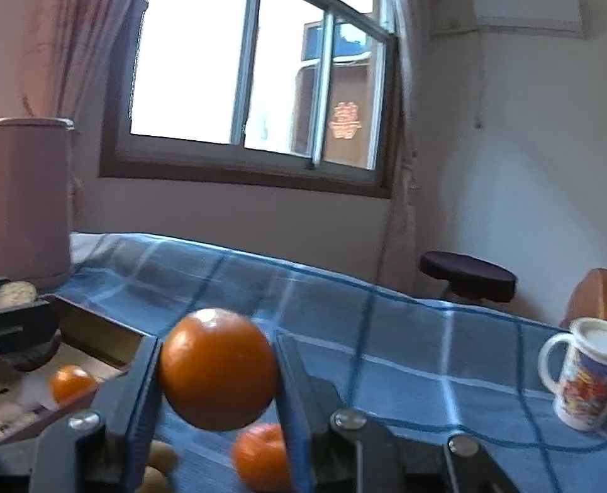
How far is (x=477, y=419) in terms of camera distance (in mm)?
317

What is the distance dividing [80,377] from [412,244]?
97.44 inches

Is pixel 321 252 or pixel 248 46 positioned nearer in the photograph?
pixel 248 46

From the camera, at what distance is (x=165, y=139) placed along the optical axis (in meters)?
1.34

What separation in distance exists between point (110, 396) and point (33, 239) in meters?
0.44

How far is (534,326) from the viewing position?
1.427ft

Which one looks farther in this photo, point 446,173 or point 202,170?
point 446,173

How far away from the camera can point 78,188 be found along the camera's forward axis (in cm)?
100.6

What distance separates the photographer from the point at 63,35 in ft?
2.71

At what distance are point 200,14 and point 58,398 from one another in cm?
157.4

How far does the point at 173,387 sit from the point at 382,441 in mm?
55

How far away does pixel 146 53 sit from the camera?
1214 mm

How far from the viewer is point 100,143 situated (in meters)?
1.10

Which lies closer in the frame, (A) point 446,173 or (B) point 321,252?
(B) point 321,252

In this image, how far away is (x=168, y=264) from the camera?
0.50m

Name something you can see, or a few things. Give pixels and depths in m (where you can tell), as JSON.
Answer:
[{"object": "printed mug", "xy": [594, 376]}, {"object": "large orange", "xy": [218, 370], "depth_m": 0.093}]

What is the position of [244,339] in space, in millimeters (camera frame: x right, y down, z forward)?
(-15, 25, 100)

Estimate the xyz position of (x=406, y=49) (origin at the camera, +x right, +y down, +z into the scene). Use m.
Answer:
(0.716, -1.225, 2.169)
